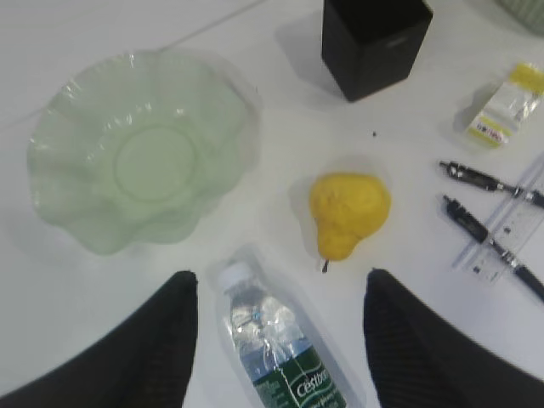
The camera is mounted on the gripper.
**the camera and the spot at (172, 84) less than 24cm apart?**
Nope.

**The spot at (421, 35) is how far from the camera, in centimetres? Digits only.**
37.9

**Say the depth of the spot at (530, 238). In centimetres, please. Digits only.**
39.8

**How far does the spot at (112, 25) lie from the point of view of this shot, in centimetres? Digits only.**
51.2

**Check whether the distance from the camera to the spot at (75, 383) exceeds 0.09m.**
Nope.

